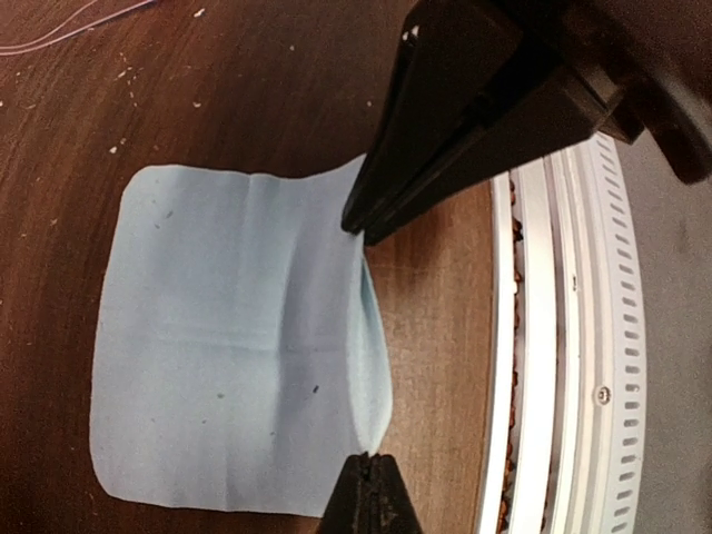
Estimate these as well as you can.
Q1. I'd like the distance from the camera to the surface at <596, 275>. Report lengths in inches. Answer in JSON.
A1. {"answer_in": 7.8}

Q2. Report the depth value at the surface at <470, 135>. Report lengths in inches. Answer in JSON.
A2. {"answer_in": 3.3}

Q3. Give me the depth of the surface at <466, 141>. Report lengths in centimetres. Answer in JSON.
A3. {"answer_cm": 8.5}

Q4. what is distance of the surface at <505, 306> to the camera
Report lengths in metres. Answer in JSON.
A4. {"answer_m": 0.174}

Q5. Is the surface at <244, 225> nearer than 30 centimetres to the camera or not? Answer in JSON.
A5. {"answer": true}

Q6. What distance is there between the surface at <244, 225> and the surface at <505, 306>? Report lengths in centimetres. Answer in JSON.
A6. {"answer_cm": 12.6}

